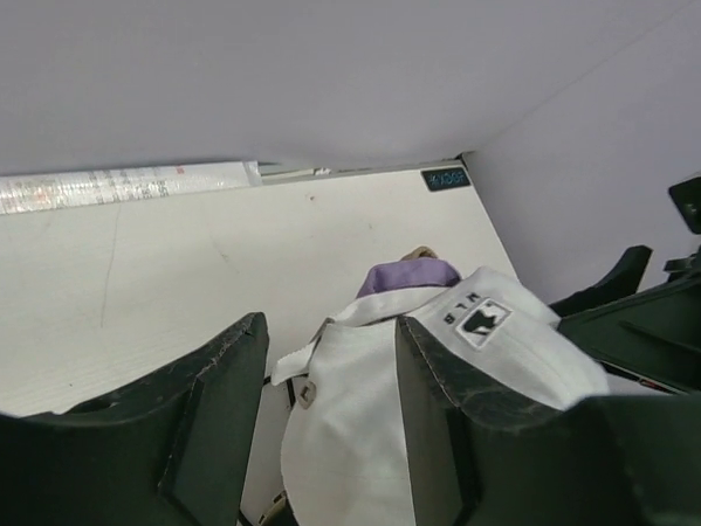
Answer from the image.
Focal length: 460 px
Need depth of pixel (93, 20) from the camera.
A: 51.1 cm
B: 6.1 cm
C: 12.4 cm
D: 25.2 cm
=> D
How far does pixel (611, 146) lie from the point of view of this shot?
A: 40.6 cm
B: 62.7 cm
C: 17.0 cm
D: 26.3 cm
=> B
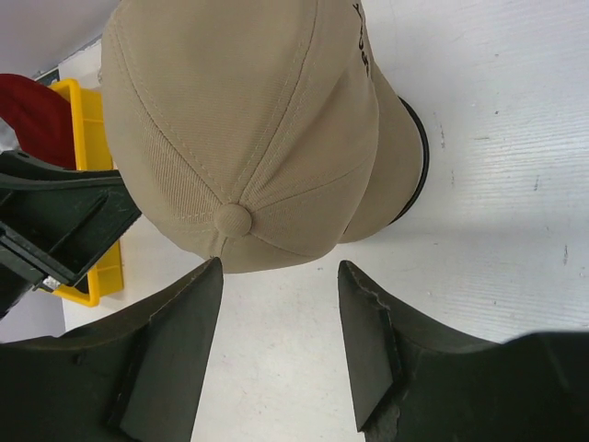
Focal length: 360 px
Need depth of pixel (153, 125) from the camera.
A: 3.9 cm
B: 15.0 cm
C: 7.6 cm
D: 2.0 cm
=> B
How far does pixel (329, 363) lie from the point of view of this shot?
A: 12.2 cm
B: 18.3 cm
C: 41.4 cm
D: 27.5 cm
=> C
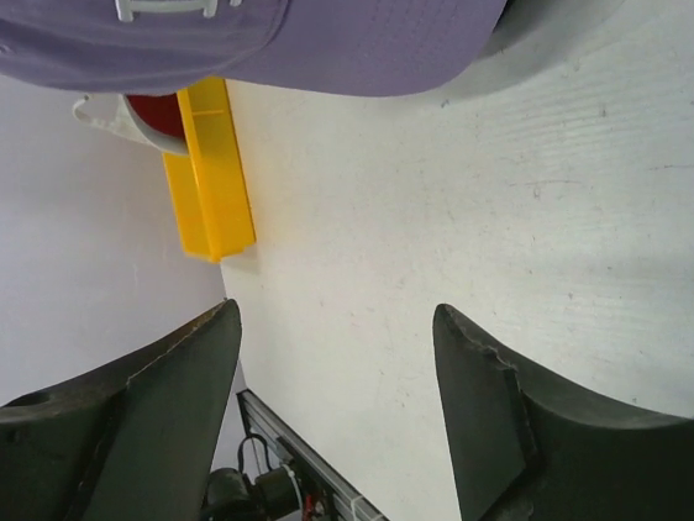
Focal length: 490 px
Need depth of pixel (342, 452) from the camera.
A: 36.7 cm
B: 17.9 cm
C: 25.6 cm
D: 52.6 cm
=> D
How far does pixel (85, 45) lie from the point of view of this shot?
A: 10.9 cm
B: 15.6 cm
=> B
